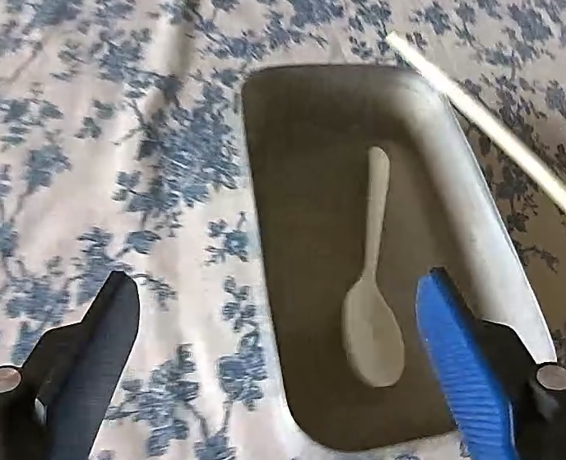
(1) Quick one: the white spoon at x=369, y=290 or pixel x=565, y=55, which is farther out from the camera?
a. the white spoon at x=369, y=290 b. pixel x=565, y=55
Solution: b. pixel x=565, y=55
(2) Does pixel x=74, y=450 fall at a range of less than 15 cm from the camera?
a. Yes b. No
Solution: a. Yes
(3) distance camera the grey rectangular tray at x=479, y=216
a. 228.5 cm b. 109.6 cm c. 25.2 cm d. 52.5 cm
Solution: c. 25.2 cm
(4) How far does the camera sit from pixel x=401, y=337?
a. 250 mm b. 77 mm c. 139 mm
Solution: a. 250 mm
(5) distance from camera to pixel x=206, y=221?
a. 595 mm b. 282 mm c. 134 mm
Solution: b. 282 mm
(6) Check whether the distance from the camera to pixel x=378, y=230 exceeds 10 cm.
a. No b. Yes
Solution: b. Yes
